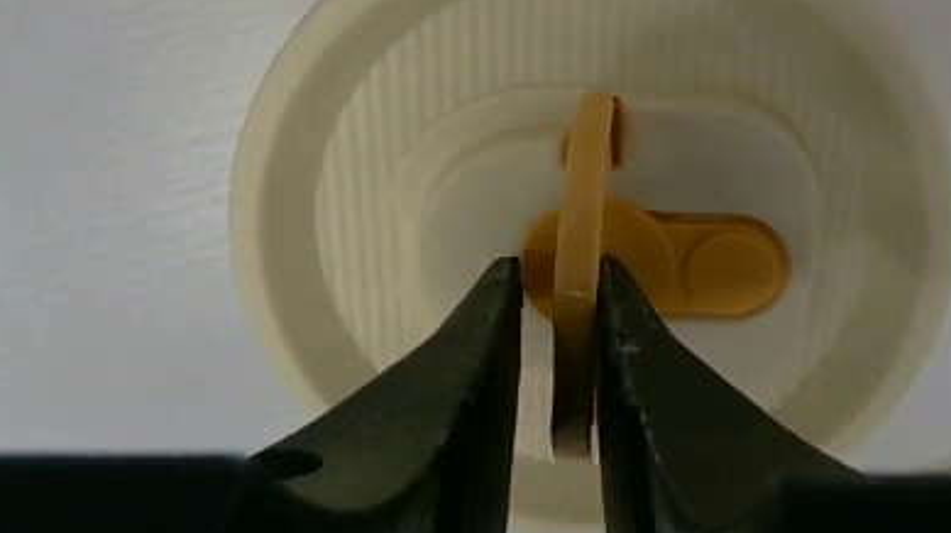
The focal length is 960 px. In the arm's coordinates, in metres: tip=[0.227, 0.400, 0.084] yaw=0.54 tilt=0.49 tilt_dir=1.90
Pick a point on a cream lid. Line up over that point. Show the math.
Cream lid: pixel (382, 182)
Going straight down, the gripper lands at: (552, 270)
Error right in the image ~ -0.026 m
Error up in the image ~ 0.013 m
Image right, in the arm's axes = (cos(yaw), sin(yaw)) = (cos(0.54), sin(0.54)) = (0.858, 0.514)
Image up, in the arm's axes = (-sin(yaw), cos(yaw)) = (-0.514, 0.858)
Move = error right * image right + error up * image up = -0.026 * (0.858, 0.514) + 0.013 * (-0.514, 0.858) = (-0.029, -0.002) m
New position = tip + move = (0.227, 0.400) + (-0.029, -0.002) = (0.198, 0.398) m
Length of the move = sqrt((-0.029)**2 + (-0.002)**2) = 0.029 m
Lined up to begin with (within 0.02 m)? 0.029 >= 0.02, so no
